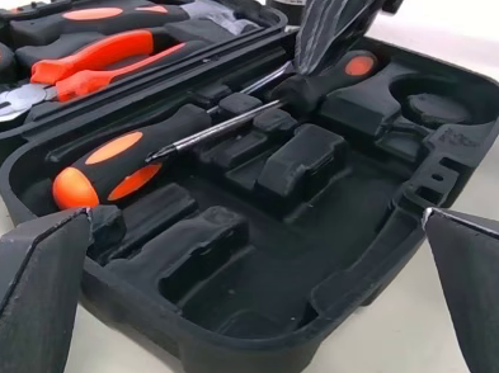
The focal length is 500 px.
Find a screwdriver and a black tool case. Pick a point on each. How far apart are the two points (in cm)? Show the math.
Screwdriver: pixel (111, 171), depth: about 20.1 cm
Black tool case: pixel (272, 230), depth: about 20.0 cm
Offset across the image: about 6.9 cm
Depth offset = 20.1 - 20.0 = 0.1 cm
Straight-line distance = sqrt(offset across the image^2 + depth offset^2) = sqrt(6.9^2 + 0.1^2) = 6.9 cm
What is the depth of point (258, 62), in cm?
29.5
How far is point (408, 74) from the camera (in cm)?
29.5
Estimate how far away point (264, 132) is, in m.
0.234
